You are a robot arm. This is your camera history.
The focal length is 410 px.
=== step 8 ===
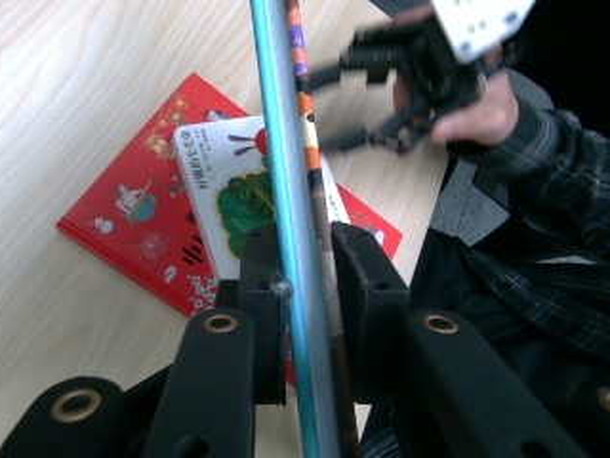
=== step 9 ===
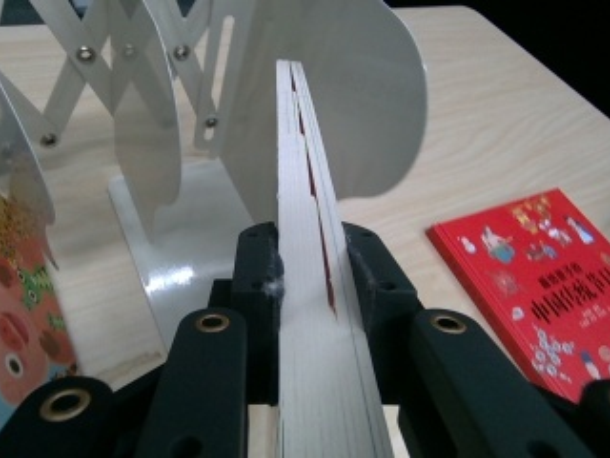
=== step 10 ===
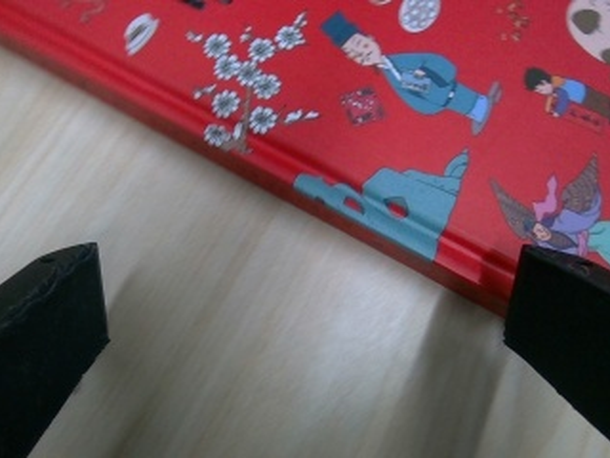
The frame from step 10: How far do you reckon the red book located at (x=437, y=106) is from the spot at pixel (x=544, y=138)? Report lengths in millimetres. 26 millimetres
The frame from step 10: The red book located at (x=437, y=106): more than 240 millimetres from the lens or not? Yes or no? no
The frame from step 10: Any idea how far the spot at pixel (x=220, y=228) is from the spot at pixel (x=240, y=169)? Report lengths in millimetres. 16 millimetres
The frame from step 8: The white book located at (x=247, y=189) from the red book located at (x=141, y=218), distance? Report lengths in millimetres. 84 millimetres
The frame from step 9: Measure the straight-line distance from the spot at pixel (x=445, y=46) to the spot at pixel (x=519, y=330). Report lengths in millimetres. 406 millimetres
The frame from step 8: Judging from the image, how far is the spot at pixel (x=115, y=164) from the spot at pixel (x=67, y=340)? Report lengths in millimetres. 130 millimetres
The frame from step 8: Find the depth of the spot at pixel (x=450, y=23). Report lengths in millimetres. 279 millimetres
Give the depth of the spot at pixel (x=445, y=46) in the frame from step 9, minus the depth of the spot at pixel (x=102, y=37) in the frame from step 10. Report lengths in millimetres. 457 millimetres
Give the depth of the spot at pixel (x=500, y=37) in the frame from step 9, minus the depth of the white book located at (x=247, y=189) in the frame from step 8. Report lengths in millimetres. 305 millimetres
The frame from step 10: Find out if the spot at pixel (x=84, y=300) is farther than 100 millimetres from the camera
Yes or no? no
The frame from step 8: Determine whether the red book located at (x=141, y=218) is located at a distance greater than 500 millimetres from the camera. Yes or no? no
